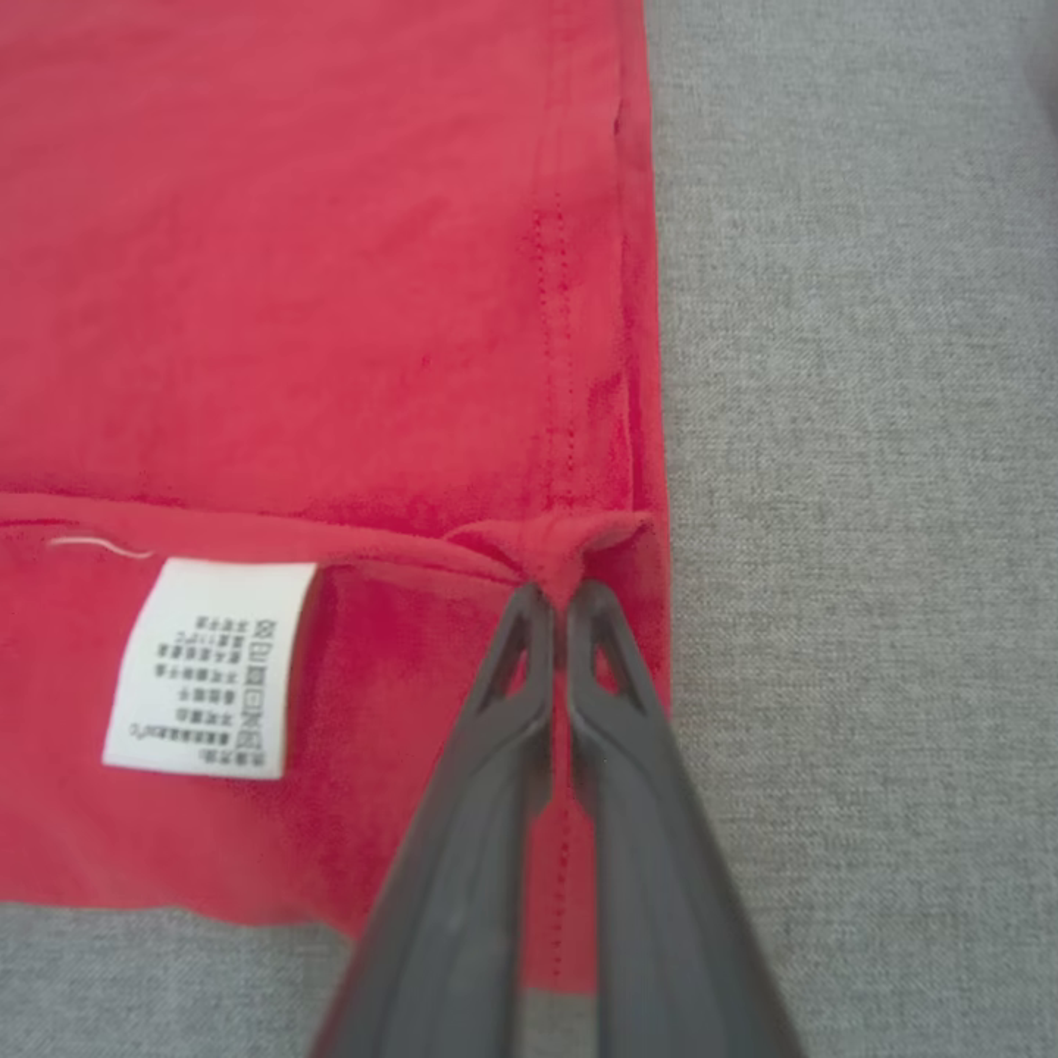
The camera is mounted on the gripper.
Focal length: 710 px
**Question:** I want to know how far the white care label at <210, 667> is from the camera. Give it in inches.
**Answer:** 4.1 in.

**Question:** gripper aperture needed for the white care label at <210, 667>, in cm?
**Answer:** 2.6 cm.

